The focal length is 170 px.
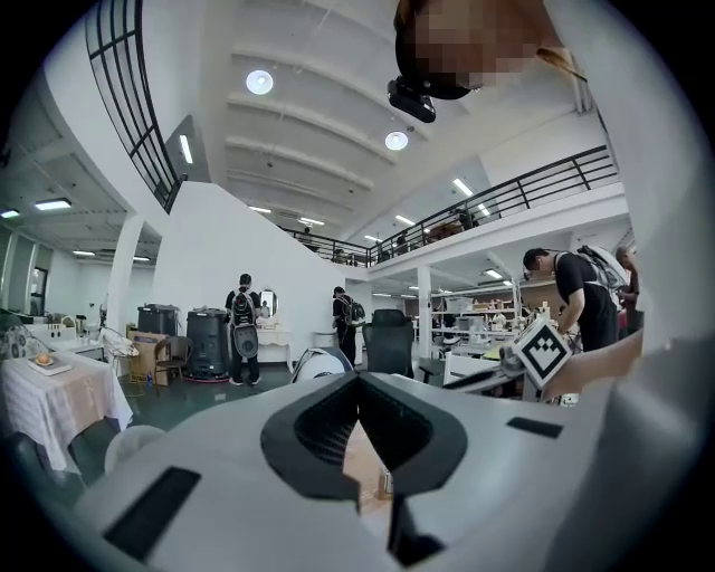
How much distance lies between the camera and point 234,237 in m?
2.801

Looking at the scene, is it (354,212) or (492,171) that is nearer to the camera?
(492,171)

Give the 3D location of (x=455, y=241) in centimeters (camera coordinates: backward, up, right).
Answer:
(-316.0, 98.4, 205.5)

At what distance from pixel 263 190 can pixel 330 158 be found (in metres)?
3.166

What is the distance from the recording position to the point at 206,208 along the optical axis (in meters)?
2.520

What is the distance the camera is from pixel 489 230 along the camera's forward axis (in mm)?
2520

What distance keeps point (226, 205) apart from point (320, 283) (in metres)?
2.603

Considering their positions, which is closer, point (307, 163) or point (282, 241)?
point (282, 241)

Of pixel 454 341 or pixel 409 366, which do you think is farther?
pixel 454 341

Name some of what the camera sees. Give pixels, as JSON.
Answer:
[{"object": "holder", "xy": [384, 484]}]

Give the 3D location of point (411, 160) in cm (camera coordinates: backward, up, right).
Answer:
(-435.3, 399.1, 170.9)

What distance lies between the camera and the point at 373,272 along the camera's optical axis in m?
5.551

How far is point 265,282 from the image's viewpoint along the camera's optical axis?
10.031ft

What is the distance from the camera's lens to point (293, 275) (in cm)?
336.6

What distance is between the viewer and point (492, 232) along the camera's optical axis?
254.7cm

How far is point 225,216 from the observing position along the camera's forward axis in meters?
2.717

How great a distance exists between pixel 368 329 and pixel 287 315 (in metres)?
2.204

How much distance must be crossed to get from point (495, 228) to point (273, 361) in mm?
4876
